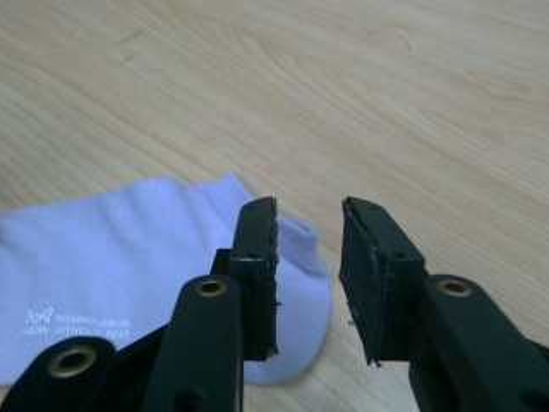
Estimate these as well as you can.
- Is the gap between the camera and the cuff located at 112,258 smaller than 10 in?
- Yes
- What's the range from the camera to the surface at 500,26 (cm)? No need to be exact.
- Depth: 24 cm.
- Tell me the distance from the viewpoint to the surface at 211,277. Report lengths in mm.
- 73 mm or so.
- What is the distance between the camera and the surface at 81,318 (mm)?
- Approximately 146 mm.
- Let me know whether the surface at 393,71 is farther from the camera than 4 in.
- Yes
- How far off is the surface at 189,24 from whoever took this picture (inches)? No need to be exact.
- It's about 11 in away.
